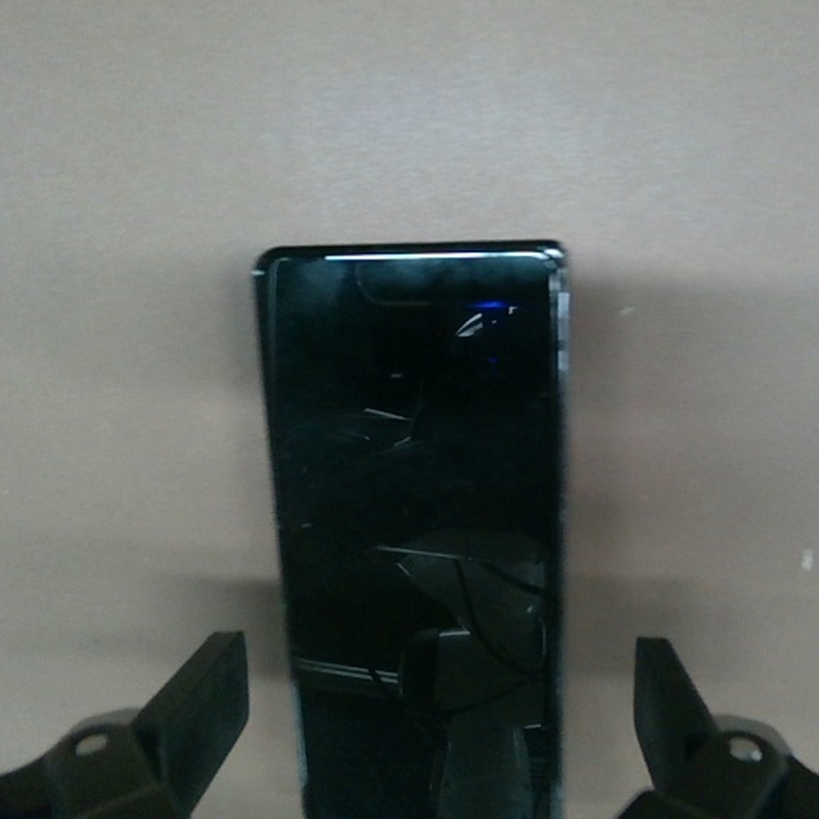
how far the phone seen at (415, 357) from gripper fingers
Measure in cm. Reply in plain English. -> From the fingertips, the distance to the phone comes to 7.4 centimetres.
